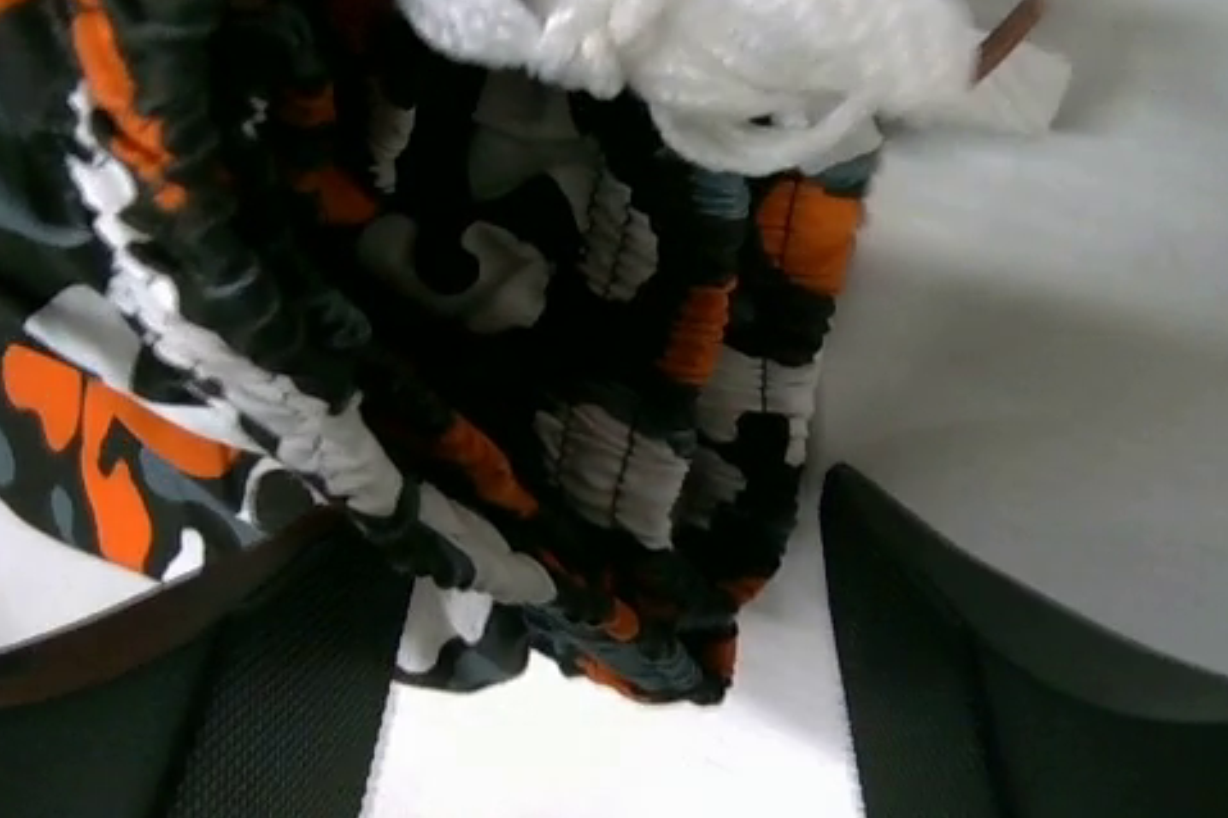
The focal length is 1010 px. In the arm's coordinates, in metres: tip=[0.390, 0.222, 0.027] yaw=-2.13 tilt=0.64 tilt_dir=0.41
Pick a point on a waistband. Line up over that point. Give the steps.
Waistband: at (226, 280)
Where the gripper would land: (664, 441)
Error right in the image ≈ -0.003 m
Error up in the image ≈ 0.055 m
Image right, in the arm's axes = (cos(yaw), sin(yaw)) = (cos(-2.13), sin(-2.13)) = (-0.531, -0.848)
Image up, in the arm's axes = (-sin(yaw), cos(yaw)) = (0.848, -0.531)
Move = error right * image right + error up * image up = -0.003 * (-0.531, -0.848) + 0.055 * (0.848, -0.531) = (0.048, -0.027) m
Target = tip + move = (0.390, 0.222) + (0.048, -0.027) = (0.438, 0.195) m
Distance to move = sqrt(0.048^2 + (-0.027)^2) = 0.055 m
Already lined up (within 0.02 m)? 0.055 >= 0.02, so no
